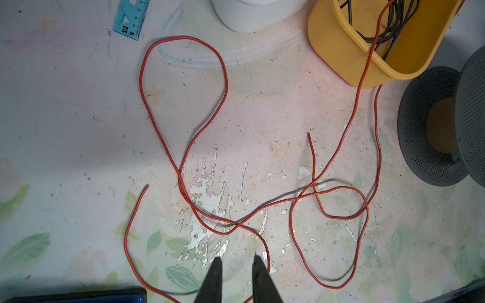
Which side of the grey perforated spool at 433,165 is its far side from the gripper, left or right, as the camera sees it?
right
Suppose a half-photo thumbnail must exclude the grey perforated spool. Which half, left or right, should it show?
left
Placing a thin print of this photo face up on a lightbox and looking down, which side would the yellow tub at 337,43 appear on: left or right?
right
